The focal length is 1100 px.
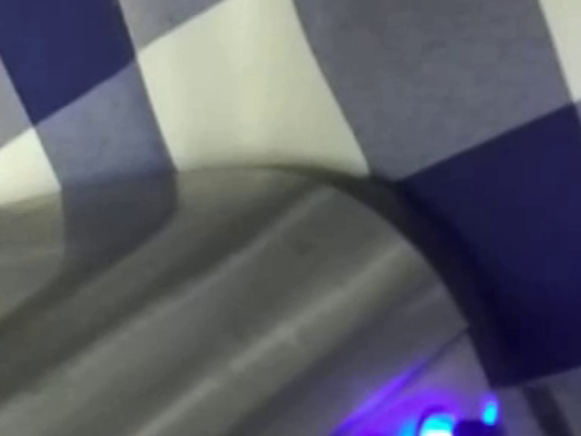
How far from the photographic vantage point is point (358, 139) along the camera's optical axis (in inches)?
8.34

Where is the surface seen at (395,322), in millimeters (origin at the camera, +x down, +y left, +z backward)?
(17, -17, -173)

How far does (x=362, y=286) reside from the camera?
0.572 ft

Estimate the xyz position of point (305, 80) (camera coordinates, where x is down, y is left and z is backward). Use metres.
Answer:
(-0.026, -0.003, -0.214)

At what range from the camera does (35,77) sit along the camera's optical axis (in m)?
0.25

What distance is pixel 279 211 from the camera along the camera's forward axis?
0.19 metres

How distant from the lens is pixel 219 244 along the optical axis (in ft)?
0.58

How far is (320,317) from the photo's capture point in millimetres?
167

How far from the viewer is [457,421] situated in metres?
0.17

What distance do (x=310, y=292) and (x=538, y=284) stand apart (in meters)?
0.05

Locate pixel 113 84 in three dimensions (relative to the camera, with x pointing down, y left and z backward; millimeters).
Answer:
(-28, 38, -241)

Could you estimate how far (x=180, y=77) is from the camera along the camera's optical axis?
0.23 meters

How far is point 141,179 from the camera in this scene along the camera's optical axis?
238 mm
